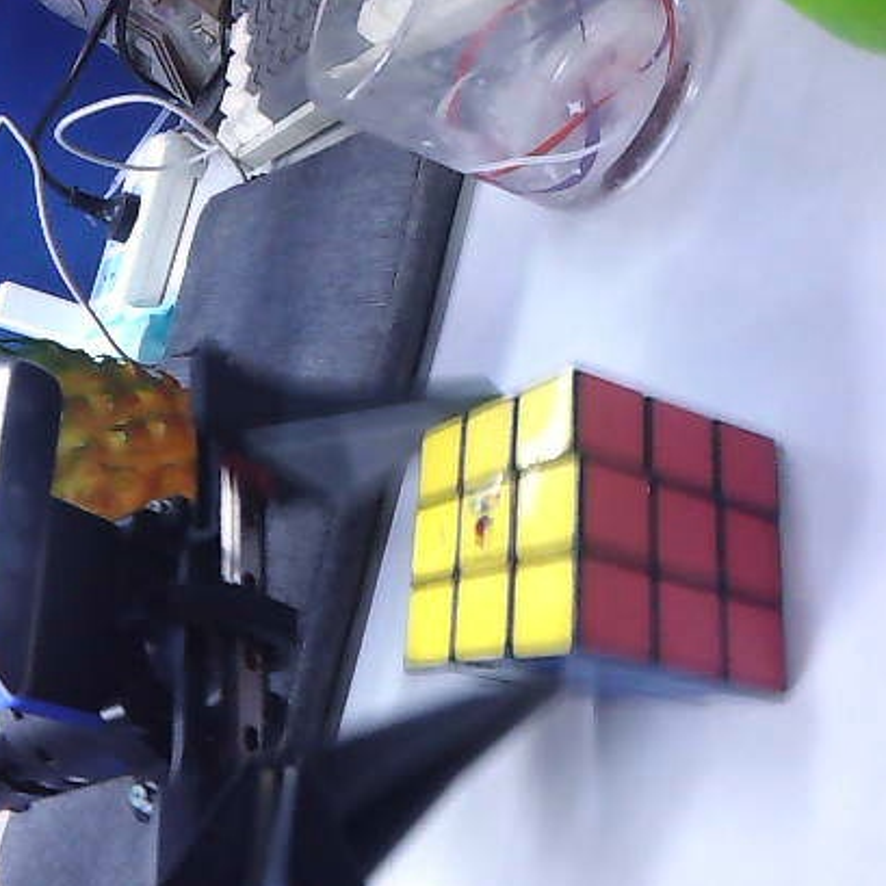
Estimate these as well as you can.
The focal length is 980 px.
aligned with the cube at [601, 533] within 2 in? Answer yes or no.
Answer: no
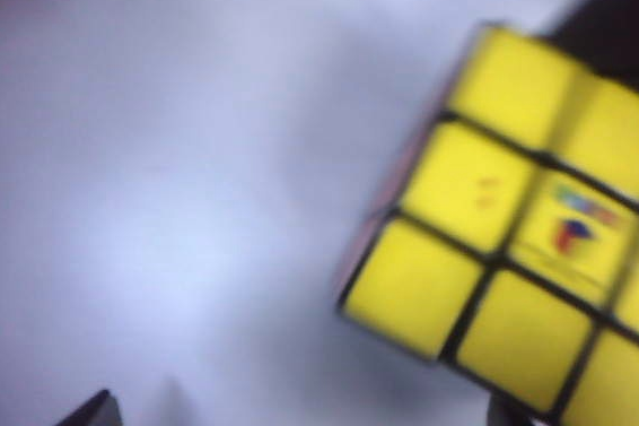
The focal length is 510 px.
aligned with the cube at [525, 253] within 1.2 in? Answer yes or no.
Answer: no
